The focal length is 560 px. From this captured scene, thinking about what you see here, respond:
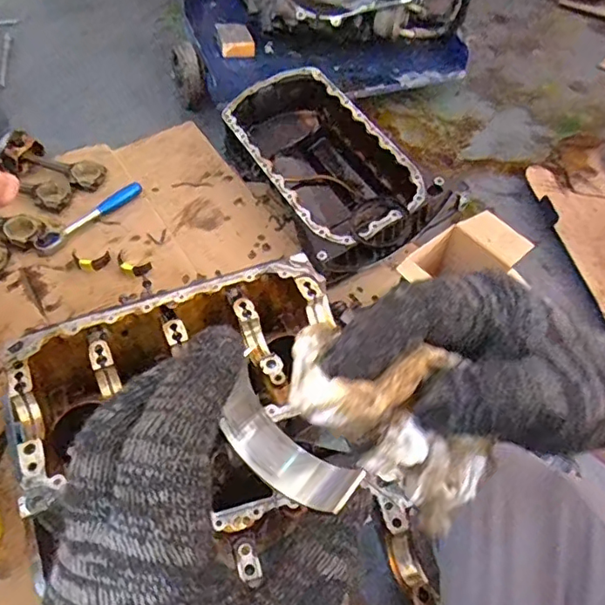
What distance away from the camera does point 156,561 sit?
0.152m

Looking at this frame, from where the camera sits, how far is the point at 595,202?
129.8 cm

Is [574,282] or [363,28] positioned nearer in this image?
[574,282]

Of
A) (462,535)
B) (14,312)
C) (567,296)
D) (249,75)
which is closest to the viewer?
(462,535)

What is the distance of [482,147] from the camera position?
1443 mm

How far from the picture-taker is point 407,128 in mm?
1445

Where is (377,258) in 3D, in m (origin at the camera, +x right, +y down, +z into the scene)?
(0.144, -0.085, 1.076)

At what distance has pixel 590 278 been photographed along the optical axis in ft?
3.728

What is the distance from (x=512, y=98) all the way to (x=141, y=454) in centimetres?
179.6

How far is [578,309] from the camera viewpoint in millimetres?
1074

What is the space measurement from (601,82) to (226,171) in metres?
1.196

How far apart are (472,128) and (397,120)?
199mm

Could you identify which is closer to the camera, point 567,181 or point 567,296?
point 567,296

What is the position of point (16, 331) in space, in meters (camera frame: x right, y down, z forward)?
(-0.502, 0.051, 0.975)

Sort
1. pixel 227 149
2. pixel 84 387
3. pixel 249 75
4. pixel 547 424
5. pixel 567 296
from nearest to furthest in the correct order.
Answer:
pixel 547 424 < pixel 84 387 < pixel 567 296 < pixel 227 149 < pixel 249 75

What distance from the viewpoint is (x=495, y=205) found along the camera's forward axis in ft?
4.232

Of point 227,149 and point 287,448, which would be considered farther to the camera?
point 227,149

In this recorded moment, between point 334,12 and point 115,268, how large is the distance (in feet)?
2.763

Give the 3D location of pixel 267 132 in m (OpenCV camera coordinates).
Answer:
(-0.083, -0.400, 1.305)

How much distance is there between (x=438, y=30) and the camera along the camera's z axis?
4.743 feet

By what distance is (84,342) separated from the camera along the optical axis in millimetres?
713

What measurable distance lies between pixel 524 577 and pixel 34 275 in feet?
3.047

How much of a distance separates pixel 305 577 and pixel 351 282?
2.904 feet
